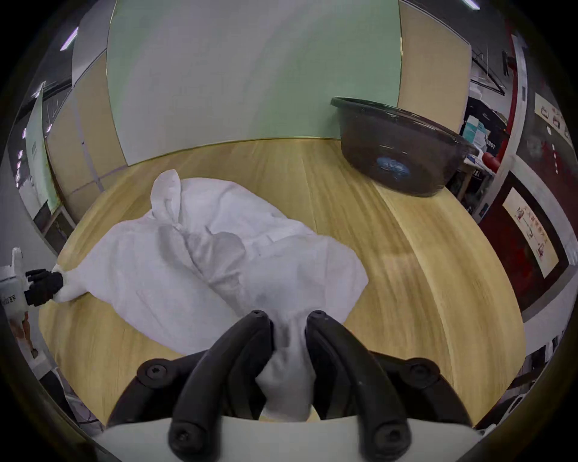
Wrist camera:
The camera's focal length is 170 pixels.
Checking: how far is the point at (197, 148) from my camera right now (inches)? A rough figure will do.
~19in
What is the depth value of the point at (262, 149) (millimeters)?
~428mm
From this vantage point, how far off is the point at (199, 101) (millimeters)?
~403mm
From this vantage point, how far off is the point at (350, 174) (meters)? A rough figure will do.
~0.33m
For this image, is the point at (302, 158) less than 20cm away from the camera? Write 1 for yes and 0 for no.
0
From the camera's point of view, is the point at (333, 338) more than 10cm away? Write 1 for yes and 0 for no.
0
